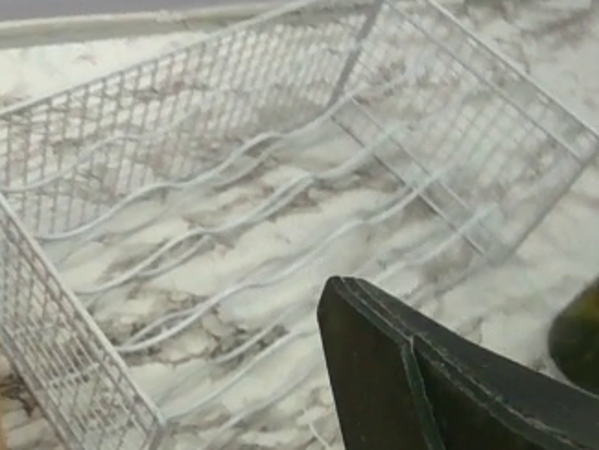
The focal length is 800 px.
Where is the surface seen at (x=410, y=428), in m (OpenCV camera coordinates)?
(0.014, 0.027, 0.113)

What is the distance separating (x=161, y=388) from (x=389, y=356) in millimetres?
417

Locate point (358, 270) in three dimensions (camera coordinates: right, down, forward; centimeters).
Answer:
(4.1, 3.4, 62.9)

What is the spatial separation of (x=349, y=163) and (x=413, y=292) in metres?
0.13

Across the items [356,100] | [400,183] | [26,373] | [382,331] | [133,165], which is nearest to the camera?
[382,331]

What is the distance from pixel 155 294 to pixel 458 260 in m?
0.25

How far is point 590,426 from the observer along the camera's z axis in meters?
0.09

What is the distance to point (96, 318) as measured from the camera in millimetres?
533

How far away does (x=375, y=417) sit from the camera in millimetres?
129

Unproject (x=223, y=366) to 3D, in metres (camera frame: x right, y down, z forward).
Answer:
(-0.053, 0.095, 0.543)

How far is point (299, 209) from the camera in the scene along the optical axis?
0.65 m

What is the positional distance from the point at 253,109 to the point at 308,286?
0.18 meters

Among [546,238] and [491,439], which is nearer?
[491,439]

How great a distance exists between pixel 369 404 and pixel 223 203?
19.95 inches

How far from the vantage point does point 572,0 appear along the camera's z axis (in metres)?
0.97

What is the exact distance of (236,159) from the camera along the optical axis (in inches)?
26.13

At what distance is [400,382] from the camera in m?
0.12

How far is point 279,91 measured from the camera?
2.403 feet

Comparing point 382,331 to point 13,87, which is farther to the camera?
point 13,87

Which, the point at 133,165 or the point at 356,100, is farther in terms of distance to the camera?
the point at 356,100

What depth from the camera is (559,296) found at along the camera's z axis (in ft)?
2.22

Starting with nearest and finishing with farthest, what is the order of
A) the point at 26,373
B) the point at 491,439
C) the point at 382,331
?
the point at 491,439, the point at 382,331, the point at 26,373

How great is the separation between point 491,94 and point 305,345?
366 mm
